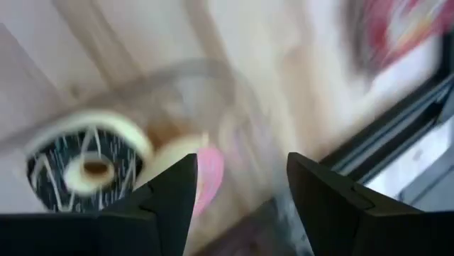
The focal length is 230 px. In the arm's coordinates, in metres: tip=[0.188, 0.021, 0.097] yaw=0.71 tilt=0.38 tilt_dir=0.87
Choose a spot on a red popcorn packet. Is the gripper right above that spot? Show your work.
Red popcorn packet: pixel (402, 21)
Spot straight below the gripper: (192, 113)
Gap right in the image ≈ 0.244 m
Gap up in the image ≈ 0.086 m
Image right, in the arm's axes = (cos(yaw), sin(yaw)) = (cos(0.71), sin(0.71)) = (0.758, 0.652)
Image up, in the arm's axes = (-sin(yaw), cos(yaw)) = (-0.652, 0.758)
Move = gap right × image right + gap up × image up = 0.244 × (0.758, 0.652) + 0.086 × (-0.652, 0.758) = (0.129, 0.224) m
New position = tip + move = (0.188, 0.021) + (0.129, 0.224) = (0.317, 0.245) m
Distance to move = √(0.129² + 0.224²) = 0.258 m
Lined up (within 0.02 m)? 0.258 ≥ 0.02, so no
